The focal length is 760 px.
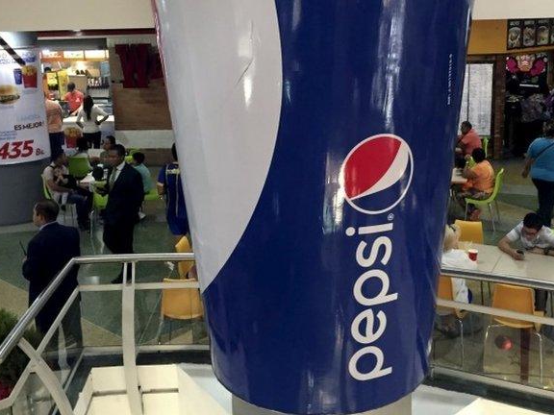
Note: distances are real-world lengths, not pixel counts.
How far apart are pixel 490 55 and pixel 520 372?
30.5ft

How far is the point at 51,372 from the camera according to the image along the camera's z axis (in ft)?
12.7

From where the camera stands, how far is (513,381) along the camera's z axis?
4502 millimetres

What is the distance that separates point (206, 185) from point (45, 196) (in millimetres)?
8258

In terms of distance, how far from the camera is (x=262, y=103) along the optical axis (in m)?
1.72

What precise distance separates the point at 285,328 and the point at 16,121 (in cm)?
816

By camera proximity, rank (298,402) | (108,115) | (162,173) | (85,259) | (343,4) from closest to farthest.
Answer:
1. (343,4)
2. (298,402)
3. (85,259)
4. (162,173)
5. (108,115)

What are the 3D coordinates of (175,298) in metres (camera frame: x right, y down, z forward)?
(-0.69, 0.62, 5.19)

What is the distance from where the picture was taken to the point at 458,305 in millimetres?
4168

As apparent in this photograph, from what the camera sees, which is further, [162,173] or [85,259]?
[162,173]

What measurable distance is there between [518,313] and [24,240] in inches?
255

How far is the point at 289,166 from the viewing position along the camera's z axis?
175cm

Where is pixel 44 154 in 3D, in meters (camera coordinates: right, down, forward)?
(-2.93, -0.67, 9.77)

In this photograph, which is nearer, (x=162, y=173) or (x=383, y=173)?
(x=383, y=173)

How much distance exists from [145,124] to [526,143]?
22.2 ft

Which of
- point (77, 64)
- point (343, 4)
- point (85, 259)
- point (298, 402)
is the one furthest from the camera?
point (77, 64)

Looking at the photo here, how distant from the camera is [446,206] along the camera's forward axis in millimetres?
2000

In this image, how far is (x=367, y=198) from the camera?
70.2 inches

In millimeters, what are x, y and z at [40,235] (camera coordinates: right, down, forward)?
(-1537, 185, 5036)

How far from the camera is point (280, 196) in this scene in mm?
1785

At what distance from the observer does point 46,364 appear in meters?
3.86

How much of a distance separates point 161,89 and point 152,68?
39 cm

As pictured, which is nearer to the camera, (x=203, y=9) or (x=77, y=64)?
(x=203, y=9)
